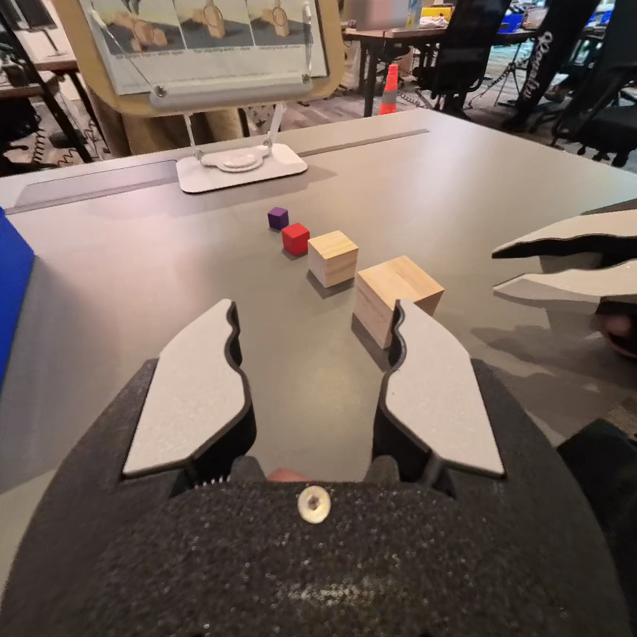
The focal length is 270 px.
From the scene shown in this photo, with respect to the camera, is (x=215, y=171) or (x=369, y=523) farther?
(x=215, y=171)

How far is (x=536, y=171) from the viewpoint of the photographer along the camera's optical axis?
46.7 cm

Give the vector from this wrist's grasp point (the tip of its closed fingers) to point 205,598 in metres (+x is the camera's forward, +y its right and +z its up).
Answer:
(-0.104, -0.015, -0.050)

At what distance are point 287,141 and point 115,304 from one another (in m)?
0.521

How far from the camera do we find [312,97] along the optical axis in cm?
39.9

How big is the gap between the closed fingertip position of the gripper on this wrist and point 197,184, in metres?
0.433

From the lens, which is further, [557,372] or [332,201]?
[332,201]

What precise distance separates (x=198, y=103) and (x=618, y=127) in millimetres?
2229

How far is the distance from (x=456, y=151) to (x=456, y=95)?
10.558ft

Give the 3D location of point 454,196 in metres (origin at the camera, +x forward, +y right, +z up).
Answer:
(0.413, 0.210, 0.188)

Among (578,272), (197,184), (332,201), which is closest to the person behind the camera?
(578,272)

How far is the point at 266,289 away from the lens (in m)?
0.289

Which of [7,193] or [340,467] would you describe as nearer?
[340,467]

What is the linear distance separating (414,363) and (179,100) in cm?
43.6

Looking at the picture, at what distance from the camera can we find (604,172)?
45.6cm

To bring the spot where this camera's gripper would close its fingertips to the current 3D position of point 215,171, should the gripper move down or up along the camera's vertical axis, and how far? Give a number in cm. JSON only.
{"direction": "up", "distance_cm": 26.1}

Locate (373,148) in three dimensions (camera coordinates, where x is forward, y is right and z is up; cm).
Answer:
(56.2, 11.6, 35.8)

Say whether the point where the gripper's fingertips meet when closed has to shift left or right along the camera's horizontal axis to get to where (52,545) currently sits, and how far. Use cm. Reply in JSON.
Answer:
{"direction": "left", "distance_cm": 4.6}

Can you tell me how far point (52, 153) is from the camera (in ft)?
6.975

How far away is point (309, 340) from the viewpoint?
0.798 ft

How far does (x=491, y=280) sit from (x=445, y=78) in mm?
3057

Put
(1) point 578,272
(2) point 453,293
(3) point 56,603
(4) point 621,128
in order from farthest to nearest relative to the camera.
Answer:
(4) point 621,128 > (2) point 453,293 > (1) point 578,272 > (3) point 56,603

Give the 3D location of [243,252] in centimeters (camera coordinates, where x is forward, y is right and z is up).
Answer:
(33.3, -9.3, 8.2)

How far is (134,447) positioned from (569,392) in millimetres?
276

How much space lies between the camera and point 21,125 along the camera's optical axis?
182.3 cm

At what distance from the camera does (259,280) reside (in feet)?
0.980

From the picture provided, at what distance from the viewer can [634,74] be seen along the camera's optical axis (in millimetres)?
1300
